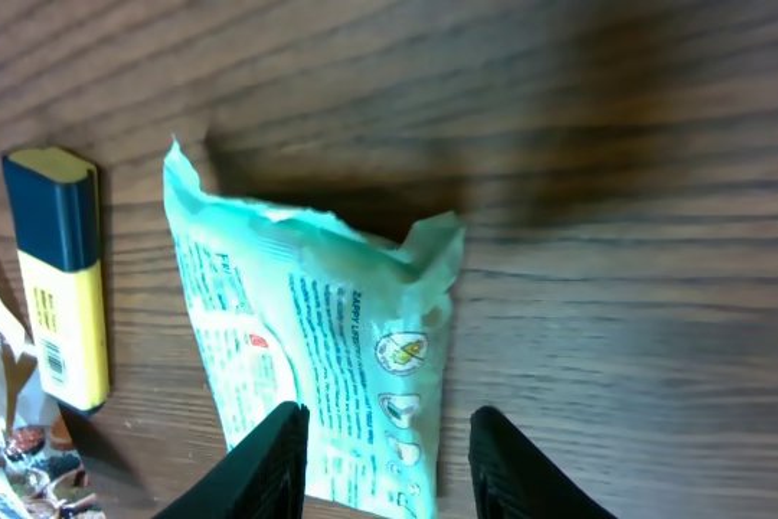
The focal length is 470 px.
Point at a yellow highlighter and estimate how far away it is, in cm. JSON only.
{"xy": [52, 179], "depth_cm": 13.3}
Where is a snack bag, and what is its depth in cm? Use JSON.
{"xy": [317, 302], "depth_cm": 11.1}
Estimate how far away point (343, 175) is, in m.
0.121
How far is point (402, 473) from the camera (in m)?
0.135
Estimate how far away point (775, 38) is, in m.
0.083
